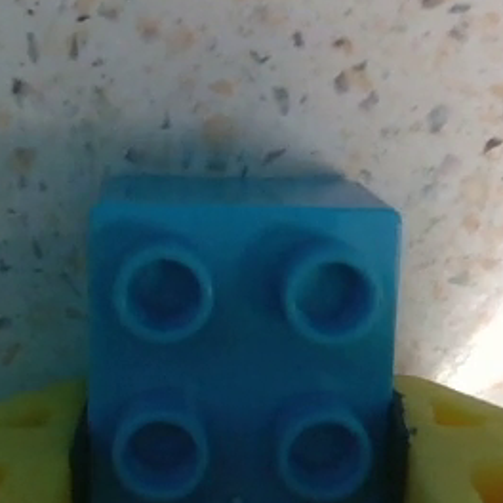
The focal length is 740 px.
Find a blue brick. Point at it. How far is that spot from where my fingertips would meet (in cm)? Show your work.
Where the fingertips would meet: pixel (236, 418), depth ≈ 9.3 cm
Blue brick: pixel (246, 290), depth ≈ 7.7 cm
Ahead = object depth − fingertip depth = 7.7 − 9.3 = -1.6 cm
Right of the fingertips ≈ 0.1 cm
Down from the fingertips ≈ -1.9 cm
Straight-line distance = √(ahead² + right² + down²) = √((-1.6)² + 0.1² + (-1.9)²) = 2.5 cm
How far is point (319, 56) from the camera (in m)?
0.09
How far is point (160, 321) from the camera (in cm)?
7.5
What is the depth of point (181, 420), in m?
0.07
